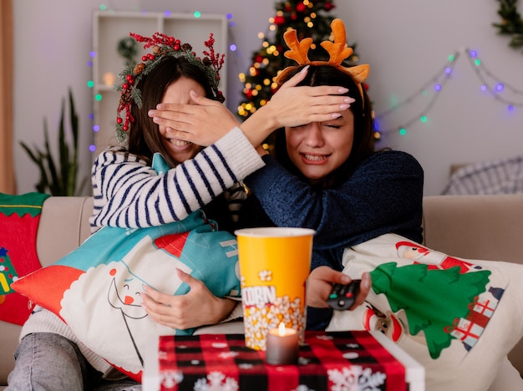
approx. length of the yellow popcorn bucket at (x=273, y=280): 0.2 metres
